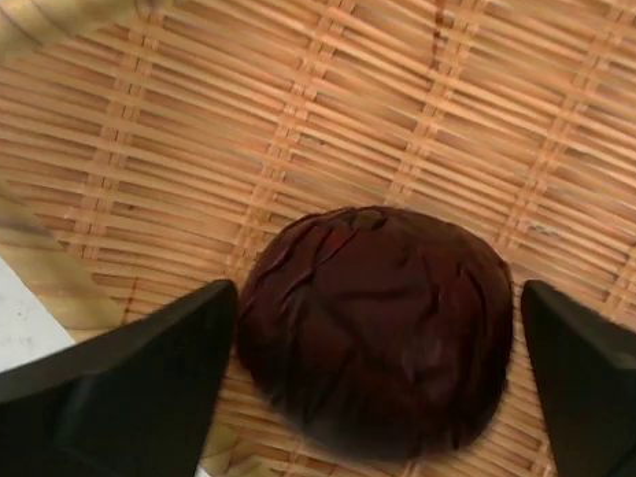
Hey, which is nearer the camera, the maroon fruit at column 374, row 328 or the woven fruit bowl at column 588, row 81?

maroon fruit

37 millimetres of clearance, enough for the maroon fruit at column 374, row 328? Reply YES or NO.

NO

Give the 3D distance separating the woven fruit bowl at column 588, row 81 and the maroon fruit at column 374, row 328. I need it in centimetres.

9.5

